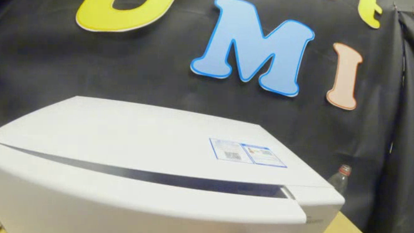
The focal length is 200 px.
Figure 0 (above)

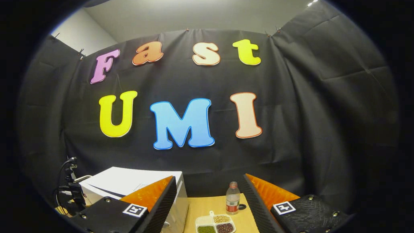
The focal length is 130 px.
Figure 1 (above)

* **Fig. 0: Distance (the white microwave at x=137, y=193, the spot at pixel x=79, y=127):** 6.0 inches
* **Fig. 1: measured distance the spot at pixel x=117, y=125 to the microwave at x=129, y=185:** 17.9 inches
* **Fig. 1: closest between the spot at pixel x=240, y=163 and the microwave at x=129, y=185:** the microwave at x=129, y=185
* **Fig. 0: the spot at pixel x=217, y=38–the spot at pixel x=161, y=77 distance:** 8.2 inches
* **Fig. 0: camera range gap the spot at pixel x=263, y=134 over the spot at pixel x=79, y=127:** 5.3 inches
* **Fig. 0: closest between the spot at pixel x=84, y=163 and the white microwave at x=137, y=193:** the white microwave at x=137, y=193
